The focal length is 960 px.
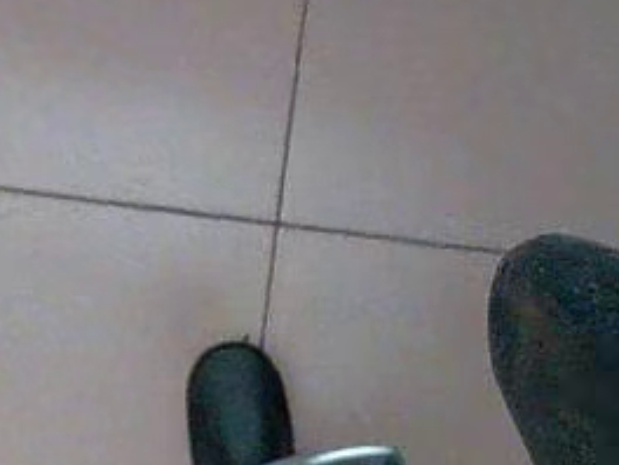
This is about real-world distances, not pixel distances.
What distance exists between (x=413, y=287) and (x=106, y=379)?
22.1 centimetres

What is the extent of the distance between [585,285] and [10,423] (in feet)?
1.994

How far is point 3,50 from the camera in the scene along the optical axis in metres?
0.647

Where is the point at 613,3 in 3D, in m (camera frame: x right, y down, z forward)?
(0.203, -0.156, 0.696)

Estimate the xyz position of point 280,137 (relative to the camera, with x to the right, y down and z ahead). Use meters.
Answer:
(-0.022, -0.065, 0.668)

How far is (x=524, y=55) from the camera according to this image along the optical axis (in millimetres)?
687

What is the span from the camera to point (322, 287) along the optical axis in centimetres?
67.0

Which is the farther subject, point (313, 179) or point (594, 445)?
point (313, 179)

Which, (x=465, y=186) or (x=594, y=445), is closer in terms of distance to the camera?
(x=594, y=445)

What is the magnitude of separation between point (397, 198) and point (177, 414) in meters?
0.213

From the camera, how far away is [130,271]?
2.148ft

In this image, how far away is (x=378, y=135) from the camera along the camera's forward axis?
2.216 ft

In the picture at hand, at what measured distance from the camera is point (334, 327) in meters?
0.670

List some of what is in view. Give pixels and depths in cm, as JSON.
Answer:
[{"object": "floor", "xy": [99, 1], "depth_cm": 65.5}]

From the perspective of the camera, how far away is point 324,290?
0.670m

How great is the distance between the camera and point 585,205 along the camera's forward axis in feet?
2.268

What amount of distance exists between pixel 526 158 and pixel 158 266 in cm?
26.3
